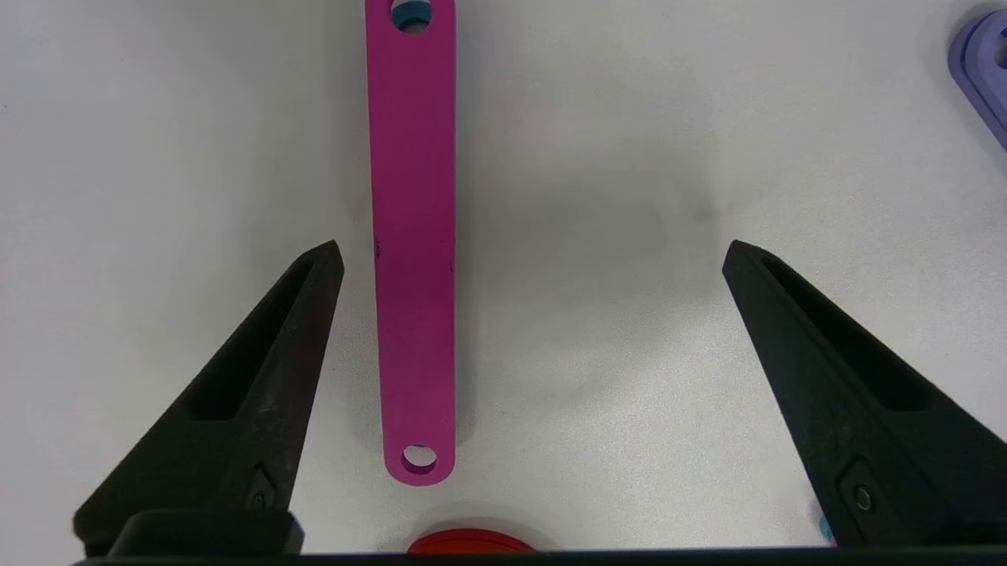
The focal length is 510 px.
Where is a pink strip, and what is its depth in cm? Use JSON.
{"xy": [411, 57], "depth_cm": 10.9}
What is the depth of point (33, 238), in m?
0.137
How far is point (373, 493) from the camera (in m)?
0.157
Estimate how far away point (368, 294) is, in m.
0.142
